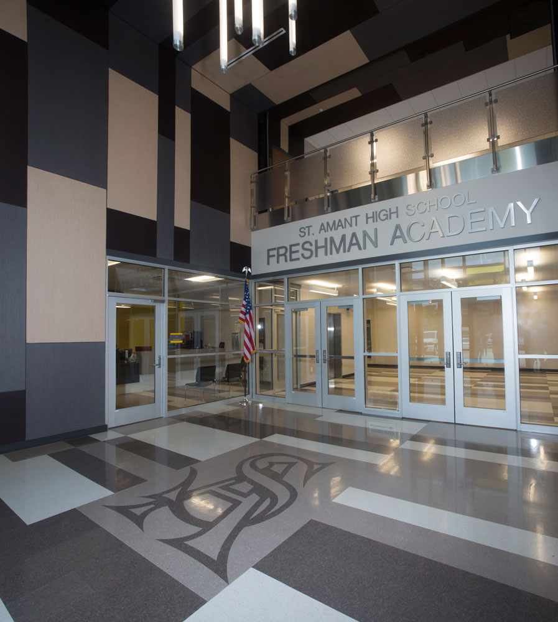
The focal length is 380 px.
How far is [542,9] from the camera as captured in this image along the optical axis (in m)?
6.55

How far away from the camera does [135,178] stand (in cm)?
660

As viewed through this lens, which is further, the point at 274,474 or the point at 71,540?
the point at 274,474

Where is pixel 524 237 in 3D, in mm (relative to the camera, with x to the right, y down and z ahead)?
(3658, -1088, 5719)

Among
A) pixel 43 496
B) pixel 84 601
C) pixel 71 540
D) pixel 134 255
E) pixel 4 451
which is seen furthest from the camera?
pixel 134 255

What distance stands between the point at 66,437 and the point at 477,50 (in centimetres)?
997

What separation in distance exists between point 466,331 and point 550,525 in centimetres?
362

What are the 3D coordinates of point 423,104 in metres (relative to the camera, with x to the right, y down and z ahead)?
(3.53, -5.05, 9.41)

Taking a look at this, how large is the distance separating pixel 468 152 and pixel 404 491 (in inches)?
214

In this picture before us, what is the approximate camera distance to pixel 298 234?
8.15 metres

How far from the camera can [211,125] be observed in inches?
320

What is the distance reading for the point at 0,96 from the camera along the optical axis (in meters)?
5.11

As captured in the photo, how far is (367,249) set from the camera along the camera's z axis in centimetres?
714

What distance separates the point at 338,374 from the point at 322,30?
6382 mm

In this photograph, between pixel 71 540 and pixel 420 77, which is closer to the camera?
pixel 71 540

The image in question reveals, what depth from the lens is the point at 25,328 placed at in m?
5.23

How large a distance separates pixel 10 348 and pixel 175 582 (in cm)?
414

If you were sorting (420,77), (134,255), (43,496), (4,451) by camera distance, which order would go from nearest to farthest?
(43,496) → (4,451) → (134,255) → (420,77)

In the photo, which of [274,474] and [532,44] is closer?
[274,474]

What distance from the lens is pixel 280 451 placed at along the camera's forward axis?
491 centimetres

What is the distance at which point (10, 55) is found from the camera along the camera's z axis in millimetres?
5203

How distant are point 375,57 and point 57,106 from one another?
5.94m

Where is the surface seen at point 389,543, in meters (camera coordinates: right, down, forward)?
(0.80, 1.70, 2.80)
